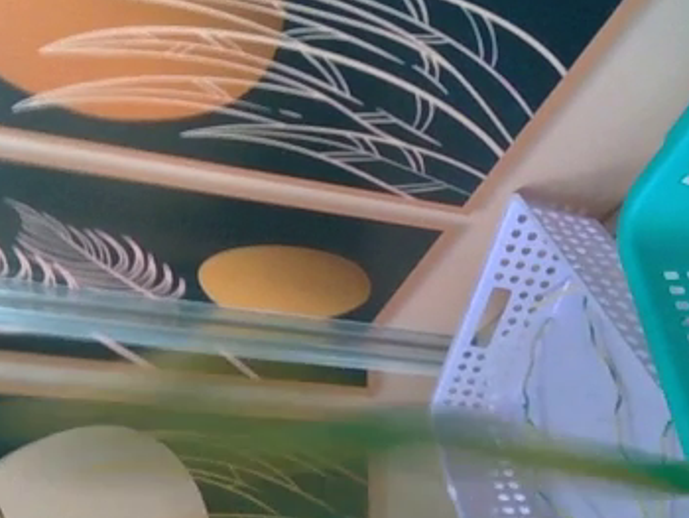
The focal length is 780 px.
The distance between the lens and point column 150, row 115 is 57.6 centimeters.
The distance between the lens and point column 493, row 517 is 66.5 centimeters.
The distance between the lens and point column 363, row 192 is 66.0 centimeters.
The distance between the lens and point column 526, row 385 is 73.8 centimeters.
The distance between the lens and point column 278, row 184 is 65.3 centimeters.
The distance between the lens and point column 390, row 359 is 90.6 centimeters.
